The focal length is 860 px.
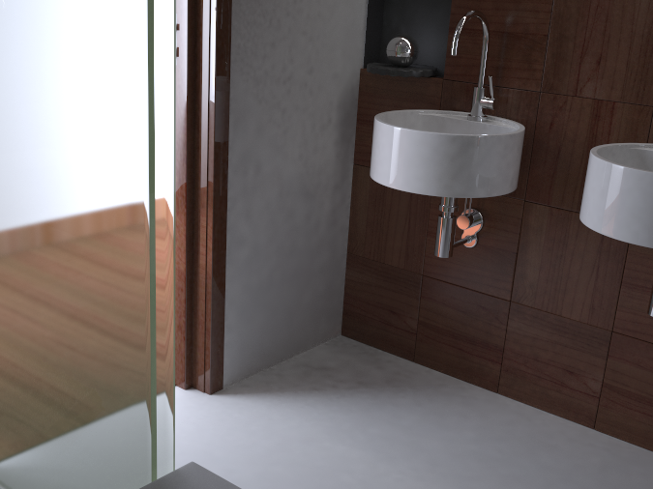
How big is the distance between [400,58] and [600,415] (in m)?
1.22

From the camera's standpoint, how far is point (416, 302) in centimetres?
288

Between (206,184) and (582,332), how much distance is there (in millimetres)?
1172

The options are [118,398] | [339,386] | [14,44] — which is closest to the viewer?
[14,44]

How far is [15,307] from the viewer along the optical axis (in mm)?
1110

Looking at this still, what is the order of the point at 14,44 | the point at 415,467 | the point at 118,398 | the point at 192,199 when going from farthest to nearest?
the point at 192,199 > the point at 415,467 > the point at 118,398 > the point at 14,44

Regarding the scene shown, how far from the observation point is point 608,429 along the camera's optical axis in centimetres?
254

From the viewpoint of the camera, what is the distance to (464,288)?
9.04 ft

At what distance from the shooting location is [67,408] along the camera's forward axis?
1.22m

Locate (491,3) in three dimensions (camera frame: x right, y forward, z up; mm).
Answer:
(471, 2507, 690)

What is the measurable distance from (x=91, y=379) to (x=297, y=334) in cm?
169

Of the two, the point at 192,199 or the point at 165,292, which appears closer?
the point at 165,292

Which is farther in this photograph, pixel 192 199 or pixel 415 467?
pixel 192 199

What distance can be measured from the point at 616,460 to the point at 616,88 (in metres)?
1.02

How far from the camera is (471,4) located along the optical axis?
2547 mm

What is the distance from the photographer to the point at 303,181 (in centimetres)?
274

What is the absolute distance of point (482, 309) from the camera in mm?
2730

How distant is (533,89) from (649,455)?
3.56ft

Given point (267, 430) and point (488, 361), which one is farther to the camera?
point (488, 361)

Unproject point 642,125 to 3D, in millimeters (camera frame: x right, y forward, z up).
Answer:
(829, 2315, 313)

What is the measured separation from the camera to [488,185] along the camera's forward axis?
2.30 metres

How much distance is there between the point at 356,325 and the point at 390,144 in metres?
0.93

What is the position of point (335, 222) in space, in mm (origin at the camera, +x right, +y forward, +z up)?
(29, 2929, 74)
